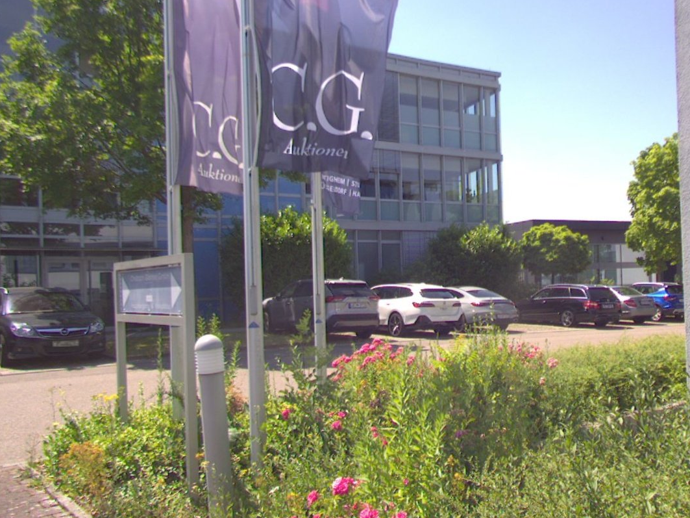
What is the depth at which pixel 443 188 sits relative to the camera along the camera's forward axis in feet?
102

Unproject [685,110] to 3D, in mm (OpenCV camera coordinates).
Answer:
(3337, -1422, 5977)

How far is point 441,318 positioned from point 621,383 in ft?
31.3

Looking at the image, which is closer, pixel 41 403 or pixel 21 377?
pixel 41 403

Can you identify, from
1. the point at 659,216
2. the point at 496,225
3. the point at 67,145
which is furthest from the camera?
the point at 496,225

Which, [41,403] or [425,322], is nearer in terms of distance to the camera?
[41,403]

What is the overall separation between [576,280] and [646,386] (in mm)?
23126

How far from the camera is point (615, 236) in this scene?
48.3 meters

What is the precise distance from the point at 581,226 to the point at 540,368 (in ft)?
136

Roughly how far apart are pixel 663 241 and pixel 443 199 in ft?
34.0

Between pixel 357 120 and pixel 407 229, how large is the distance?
988 inches

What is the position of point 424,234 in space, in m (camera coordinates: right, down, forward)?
(3.78, -1.15, 30.47)

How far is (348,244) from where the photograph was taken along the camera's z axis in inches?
968

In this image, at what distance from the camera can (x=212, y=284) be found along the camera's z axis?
85.9 ft

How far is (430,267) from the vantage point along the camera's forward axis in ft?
90.0

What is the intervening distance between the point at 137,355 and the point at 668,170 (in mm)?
22953

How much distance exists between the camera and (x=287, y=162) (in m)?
5.08

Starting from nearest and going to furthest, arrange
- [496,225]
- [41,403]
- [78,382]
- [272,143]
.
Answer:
1. [272,143]
2. [41,403]
3. [78,382]
4. [496,225]

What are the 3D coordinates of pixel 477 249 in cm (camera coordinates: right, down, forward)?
(558, -40, 2670)

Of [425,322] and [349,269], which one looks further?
[349,269]

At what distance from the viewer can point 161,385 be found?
10813mm

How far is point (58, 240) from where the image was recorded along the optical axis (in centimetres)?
2332

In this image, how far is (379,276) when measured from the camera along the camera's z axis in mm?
29580
